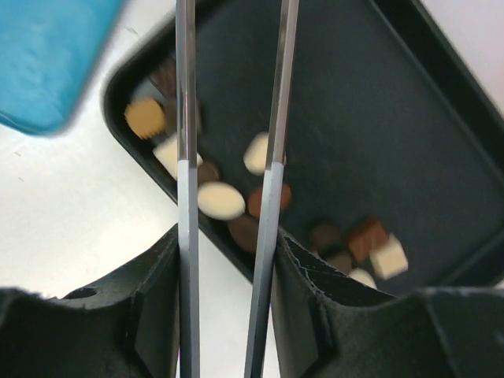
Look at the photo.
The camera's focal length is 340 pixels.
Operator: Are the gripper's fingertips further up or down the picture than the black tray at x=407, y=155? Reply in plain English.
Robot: In the picture, the gripper's fingertips appear further down.
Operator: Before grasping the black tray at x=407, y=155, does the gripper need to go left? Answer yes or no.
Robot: No.
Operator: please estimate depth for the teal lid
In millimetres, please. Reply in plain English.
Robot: 262 millimeters or so.
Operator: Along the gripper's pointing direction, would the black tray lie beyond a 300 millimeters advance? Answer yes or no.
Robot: No.
